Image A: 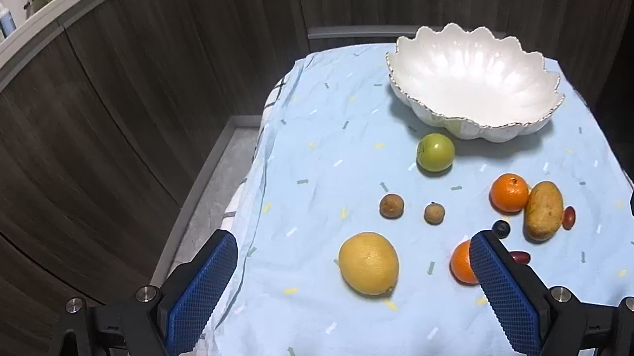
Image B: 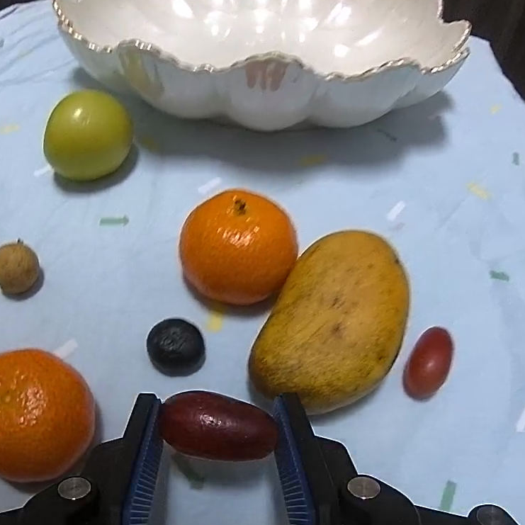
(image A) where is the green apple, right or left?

right

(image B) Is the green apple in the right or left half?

left

